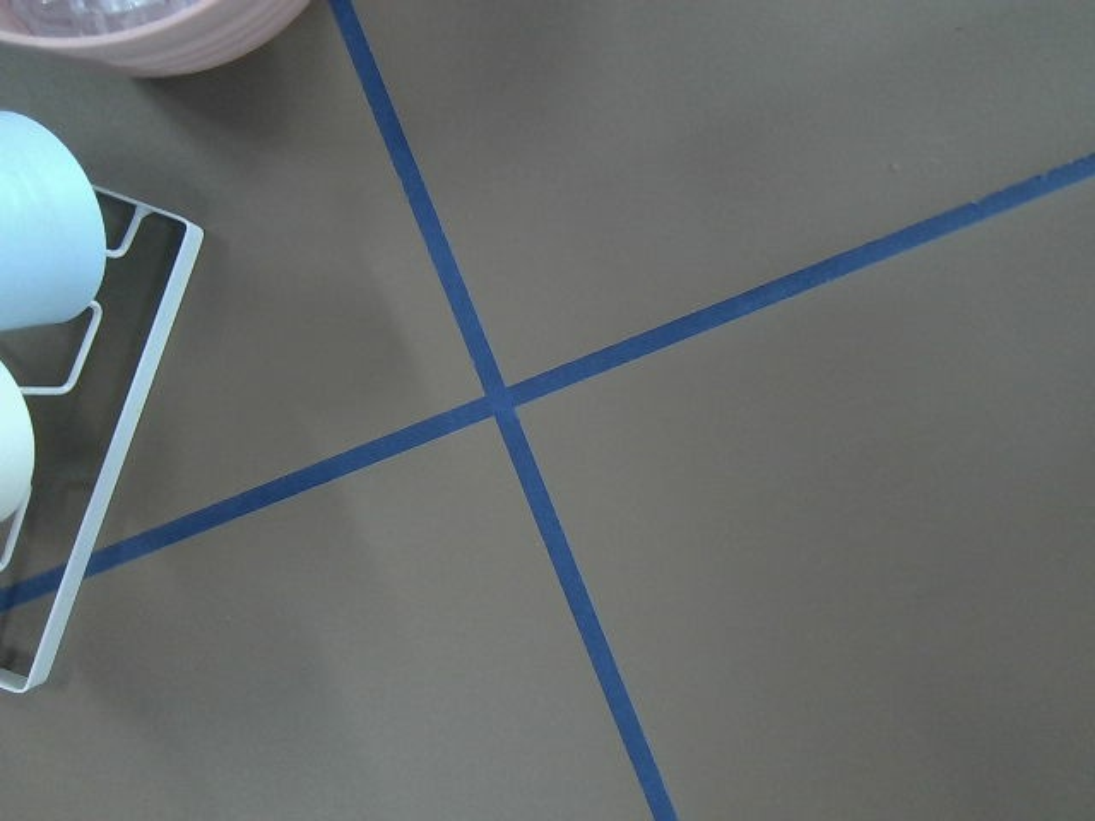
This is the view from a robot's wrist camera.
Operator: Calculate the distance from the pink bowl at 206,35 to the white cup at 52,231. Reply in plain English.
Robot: Straight line: 0.092 m.
